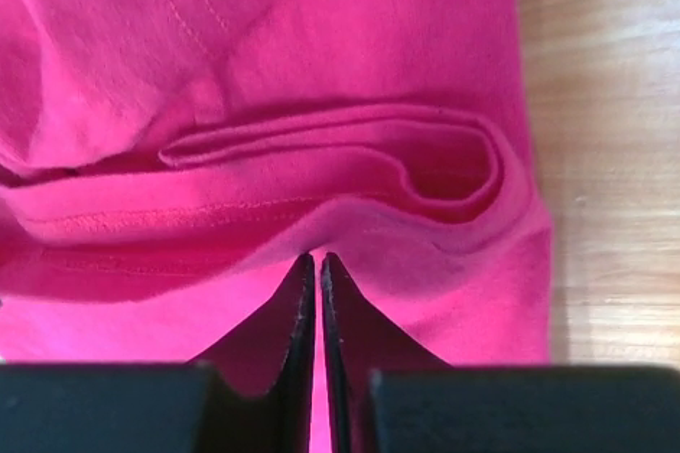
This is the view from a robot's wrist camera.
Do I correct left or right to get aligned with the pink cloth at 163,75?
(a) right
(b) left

b

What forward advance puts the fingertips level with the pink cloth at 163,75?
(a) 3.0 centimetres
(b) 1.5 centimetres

b

